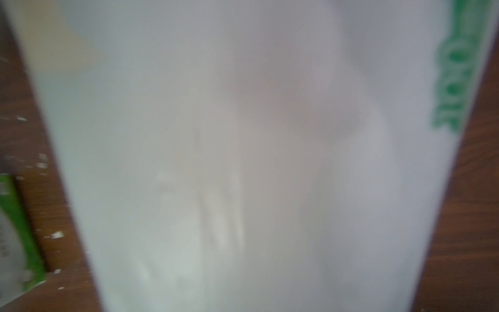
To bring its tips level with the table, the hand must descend 100mm.
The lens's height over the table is 188mm.
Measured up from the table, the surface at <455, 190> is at 0mm.
